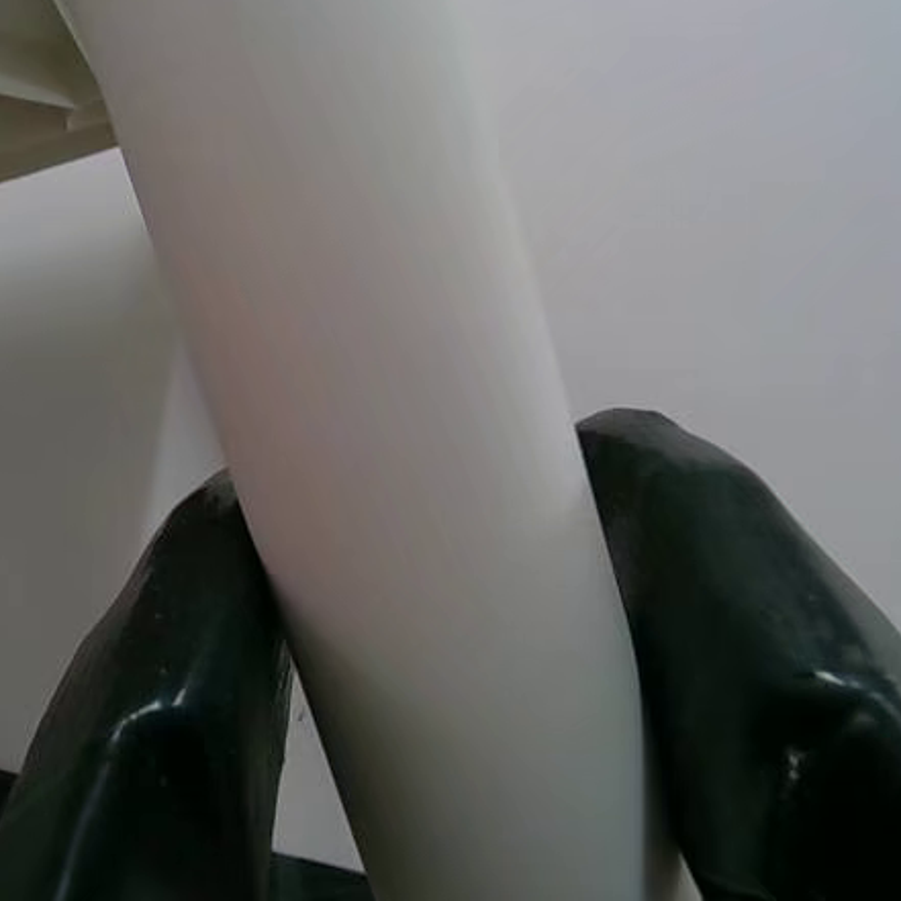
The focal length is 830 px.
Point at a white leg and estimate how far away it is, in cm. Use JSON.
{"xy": [278, 62], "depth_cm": 6.0}
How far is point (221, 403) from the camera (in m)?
0.07
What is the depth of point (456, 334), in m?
0.06
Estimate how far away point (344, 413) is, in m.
0.06
